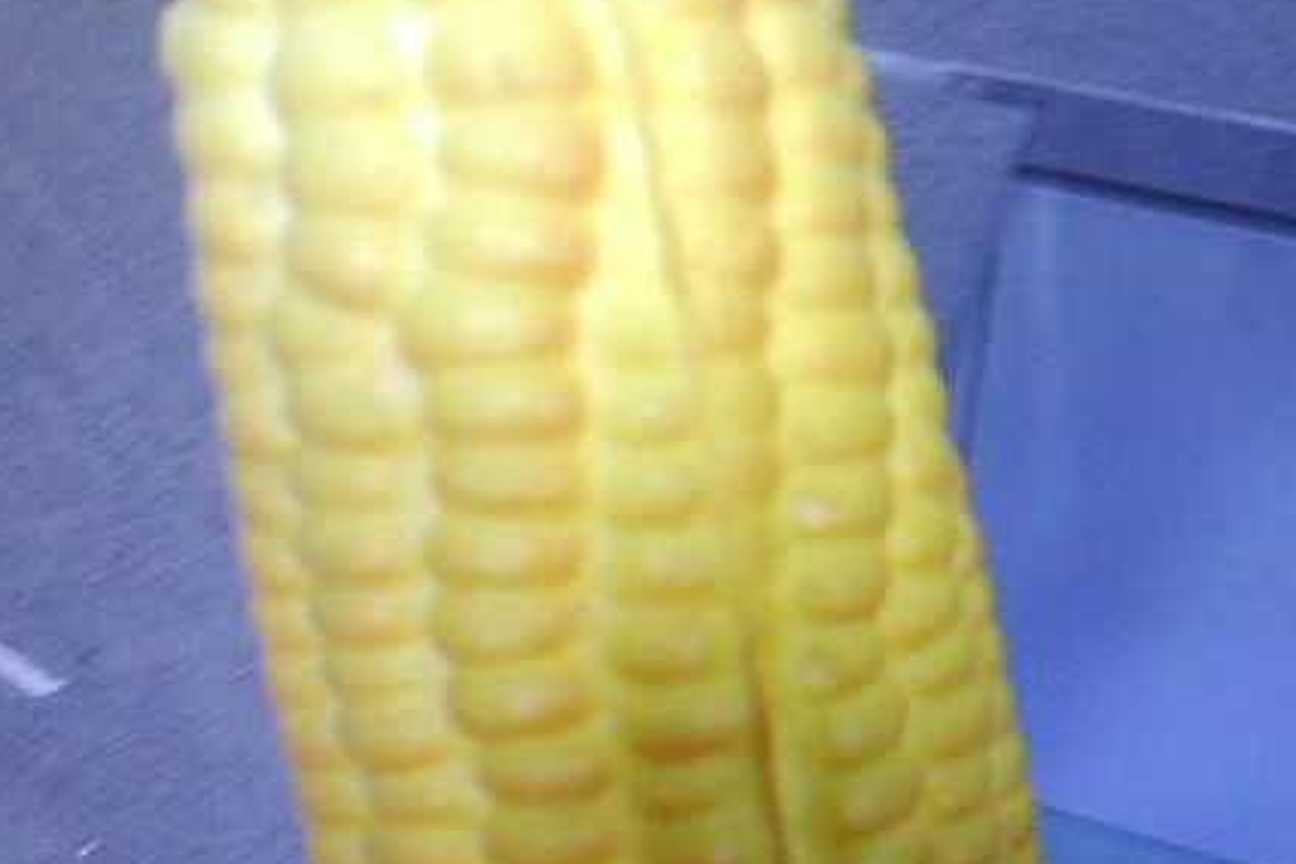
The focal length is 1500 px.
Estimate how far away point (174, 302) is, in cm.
52.5
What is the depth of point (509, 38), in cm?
7.8
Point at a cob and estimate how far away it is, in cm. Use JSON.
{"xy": [625, 606], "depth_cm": 8.3}
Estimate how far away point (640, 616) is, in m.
0.08
